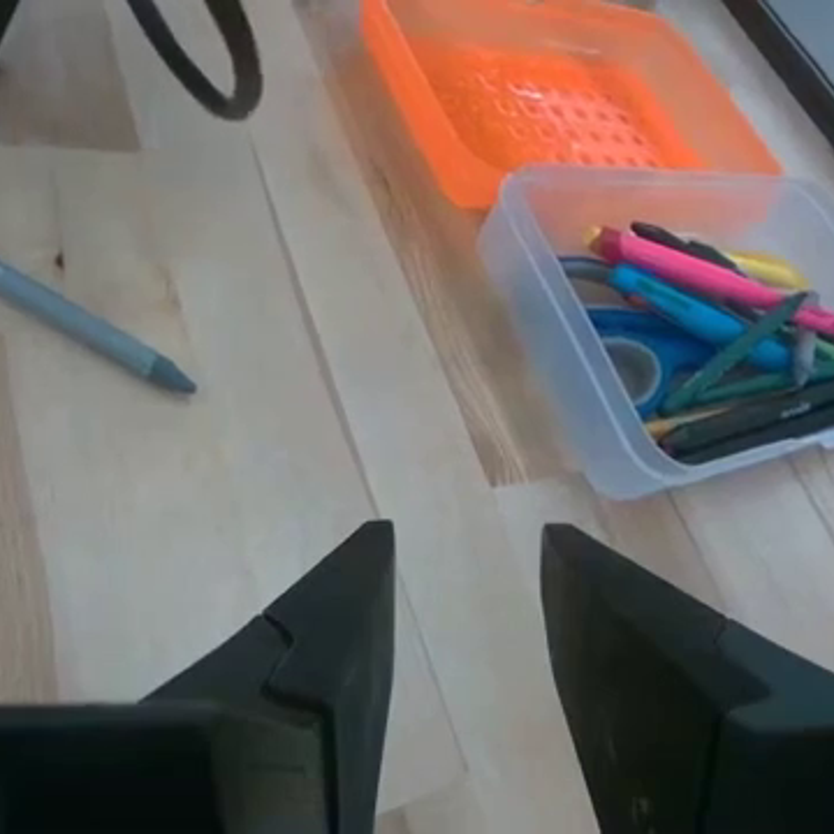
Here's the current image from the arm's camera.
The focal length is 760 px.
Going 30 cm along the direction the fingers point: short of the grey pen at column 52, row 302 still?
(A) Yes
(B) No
(B) No
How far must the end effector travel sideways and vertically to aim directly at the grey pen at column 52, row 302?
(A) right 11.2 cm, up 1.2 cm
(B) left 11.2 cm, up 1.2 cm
(B) left 11.2 cm, up 1.2 cm
